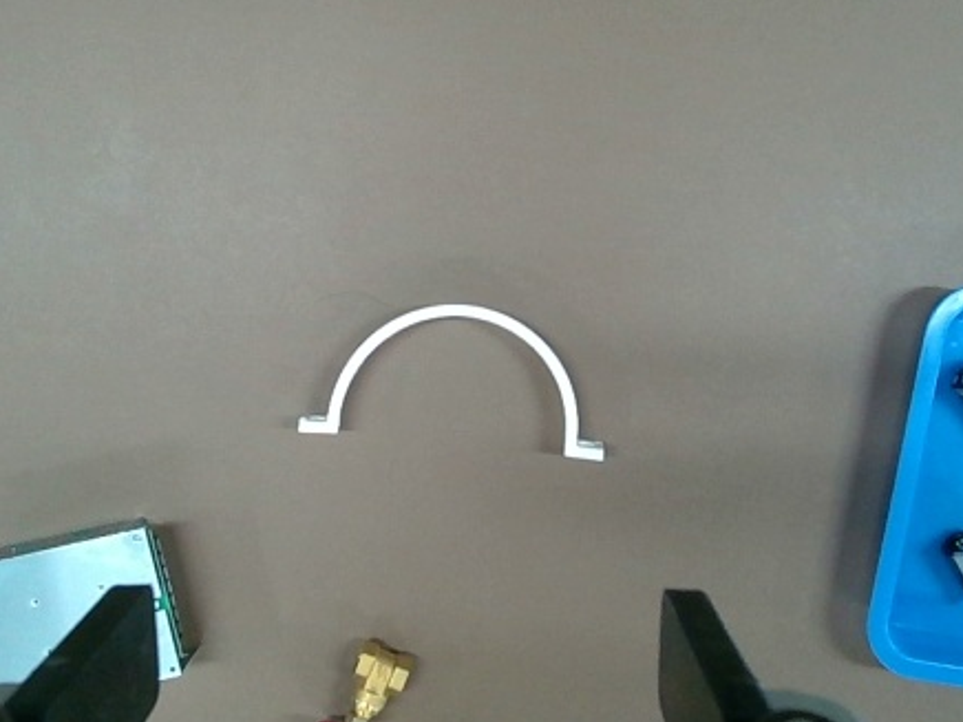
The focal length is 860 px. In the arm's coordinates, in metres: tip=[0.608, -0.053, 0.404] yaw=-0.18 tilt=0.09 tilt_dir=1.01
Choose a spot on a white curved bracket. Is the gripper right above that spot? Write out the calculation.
White curved bracket: at (314, 425)
Spot straight below the gripper: (428, 400)
Gap right in the image ~ -0.073 m
Gap up in the image ~ -0.012 m
Image right, in the arm's axes = (cos(yaw), sin(yaw)) = (cos(-0.18), sin(-0.18)) = (0.984, -0.179)
Image up, in the arm's axes = (-sin(yaw), cos(yaw)) = (0.179, 0.984)
Move = gap right * image right + gap up * image up = -0.073 * (0.984, -0.179) + (-0.012) * (0.179, 0.984) = (-0.074, 0.001) m
New position = tip + move = (0.608, -0.053) + (-0.074, 0.001) = (0.534, -0.052) m
Length of the move = sqrt((-0.074)**2 + 0.001**2) = 0.074 m
Lined up (within 0.02 m)? 0.074 >= 0.02, so no
